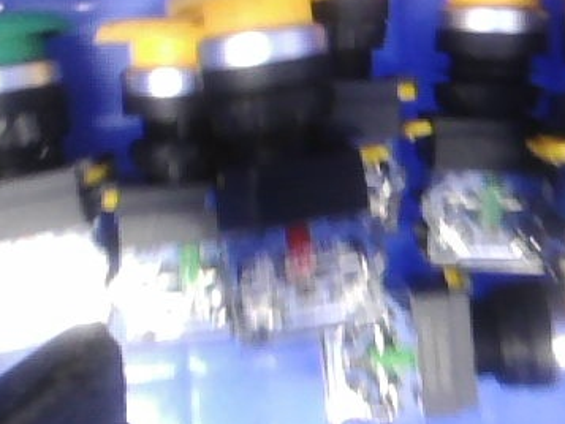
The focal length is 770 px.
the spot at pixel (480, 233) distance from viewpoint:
20cm
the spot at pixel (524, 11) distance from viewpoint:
19cm
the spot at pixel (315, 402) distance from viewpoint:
24cm
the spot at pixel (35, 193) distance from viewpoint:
20cm
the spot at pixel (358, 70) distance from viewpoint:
20cm
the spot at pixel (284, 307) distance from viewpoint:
17cm
